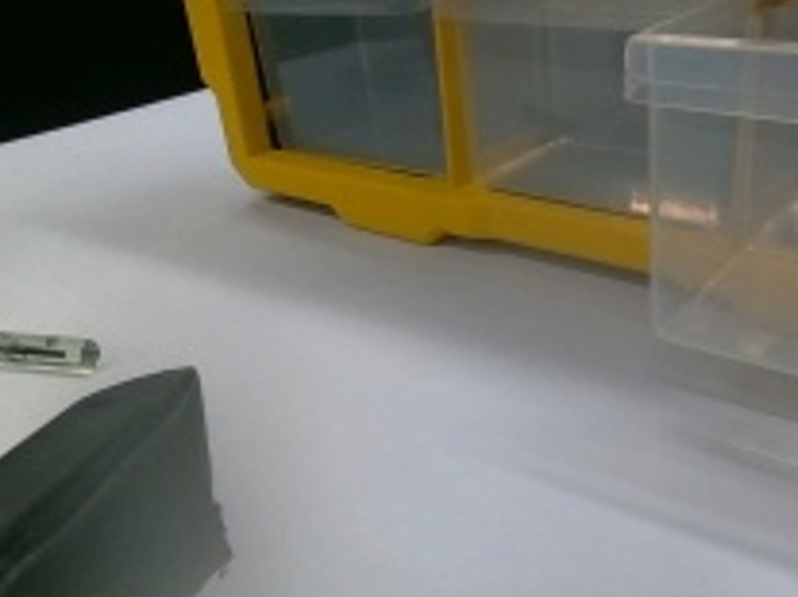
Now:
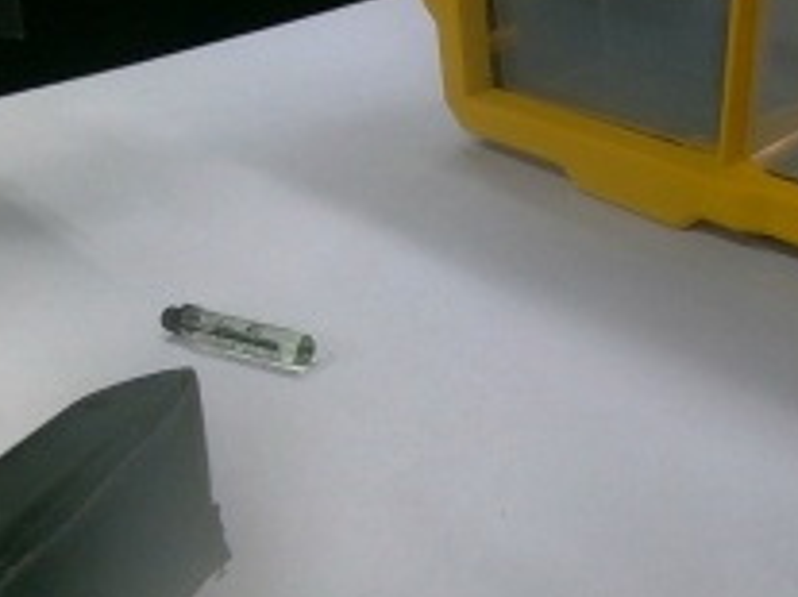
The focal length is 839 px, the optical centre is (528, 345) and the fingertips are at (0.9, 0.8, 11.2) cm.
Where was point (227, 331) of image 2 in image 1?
[22, 347]
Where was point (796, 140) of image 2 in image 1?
[517, 165]
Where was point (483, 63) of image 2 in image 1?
[261, 129]
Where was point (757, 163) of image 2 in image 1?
[481, 183]
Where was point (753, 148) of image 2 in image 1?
[477, 170]
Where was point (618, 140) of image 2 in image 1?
[373, 178]
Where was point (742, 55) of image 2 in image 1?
[455, 97]
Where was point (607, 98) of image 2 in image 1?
[364, 146]
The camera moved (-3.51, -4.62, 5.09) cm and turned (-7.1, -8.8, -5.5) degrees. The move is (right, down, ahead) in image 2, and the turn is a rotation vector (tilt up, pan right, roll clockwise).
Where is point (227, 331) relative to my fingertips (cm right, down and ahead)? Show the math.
Match in image 1: (22, 347)
Lens distortion: small
Without the rotation = (22, 347) rotated by (7.1, 8.8, 5.5) degrees = (187, 207)
Disparity in y = 207 - 331 = -124 px
Pixels from centre = 207 - 345 = -138 px
Depth = (focal length · move down - pixels from centre · move ahead) / disparity = (839 · (-4.62) - (-138) · 5.09) / (-124) = (-3876.18 - (-702.42)) / (-124) = -3173.76 / (-124) = 25.6 cm
Right of the camera = (x - centre x) · depth / focal length = (227 - 528) · 25.6 / 839 = -9.2 cm
Down from the camera = (y - centre y) · depth / focal length = (331 - 345) · 25.6 / 839 = -0.4 cm
Offset = (right, down, depth) - fingertips = (-9.2, -0.4, 25.6) - (0.9, 0.8, 11.2) = (-10.1, -1.2, 14.4) cm
Is that point where the fingertips would close? no
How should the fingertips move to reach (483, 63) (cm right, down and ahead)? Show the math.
Match in image 1: (261, 129)
Lens distortion: small
Without the rotation = (261, 129) rotated by (7.1, 8.8, 5.5) degrees = (416, 5)
Disparity in x = 416 - 483 = -67 px
Pixels from centre = 416 - 528 = -112 px
Depth = (focal length · move right - pixels from centre · move ahead) / disparity = (839 · (-3.51) - (-112) · 5.09) / (-67) = (-2944.89 - (-570.08)) / (-67) = -2374.81 / (-67) = 35.4 cm
Right of the camera = (x - centre x) · depth / focal length = (483 - 528) · 35.4 / 839 = -1.9 cm
Down from the camera = (y - centre y) · depth / focal length = (63 - 345) · 35.4 / 839 = -11.9 cm
Offset = (right, down, depth) - fingertips = (-1.9, -11.9, 35.4) - (0.9, 0.8, 11.2) = (-2.8, -12.7, 24.2) cm
Is that point where the fingertips would close? no
